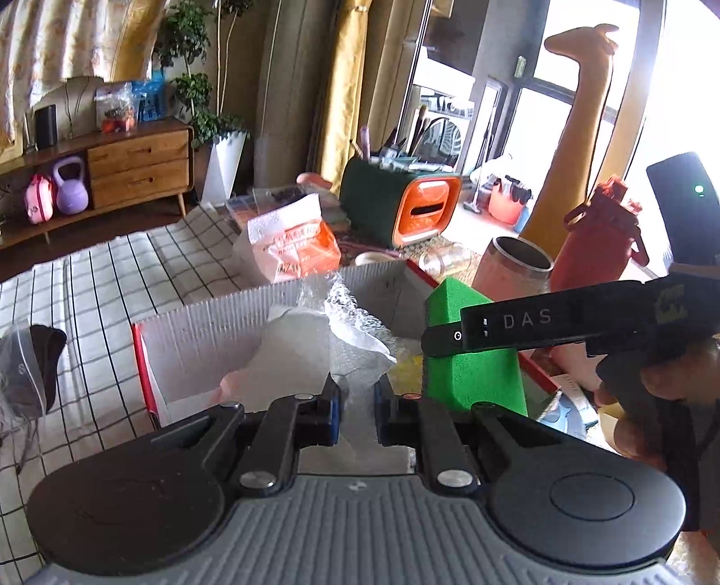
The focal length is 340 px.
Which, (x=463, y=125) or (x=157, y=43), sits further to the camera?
(x=463, y=125)

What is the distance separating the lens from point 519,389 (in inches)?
7.70

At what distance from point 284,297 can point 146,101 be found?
170.8 cm

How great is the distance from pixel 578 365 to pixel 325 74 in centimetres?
159.1

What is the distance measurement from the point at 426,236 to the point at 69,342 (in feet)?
1.973

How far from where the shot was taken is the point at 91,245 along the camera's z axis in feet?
3.922

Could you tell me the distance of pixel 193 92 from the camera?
1.269m

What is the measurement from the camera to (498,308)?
5.12 inches

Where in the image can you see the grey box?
(216, 332)

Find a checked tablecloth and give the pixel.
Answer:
(112,287)

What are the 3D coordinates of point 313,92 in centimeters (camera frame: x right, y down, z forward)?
(-21.6, -103.7, 145.3)

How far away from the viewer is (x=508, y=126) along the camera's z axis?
2454 mm

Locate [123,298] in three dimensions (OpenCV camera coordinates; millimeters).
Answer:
(-311, -2, 373)

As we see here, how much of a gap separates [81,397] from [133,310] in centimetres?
14.0

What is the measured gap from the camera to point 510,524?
4.3 centimetres

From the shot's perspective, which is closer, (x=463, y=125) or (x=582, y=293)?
(x=582, y=293)

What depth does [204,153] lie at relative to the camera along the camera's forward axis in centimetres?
140.4

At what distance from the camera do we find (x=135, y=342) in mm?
203
